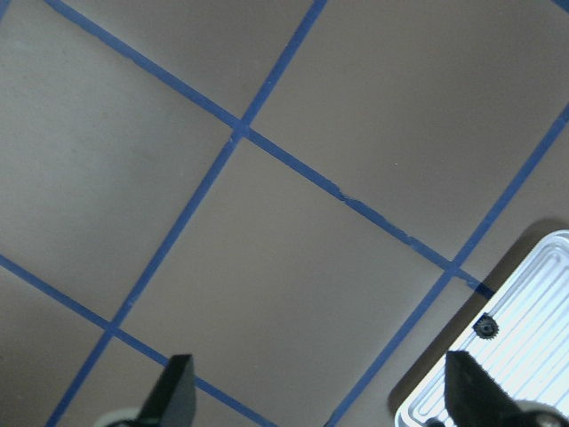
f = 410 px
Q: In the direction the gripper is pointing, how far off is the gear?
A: roughly 23.2 cm
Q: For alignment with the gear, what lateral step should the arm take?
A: right: 18.1 cm
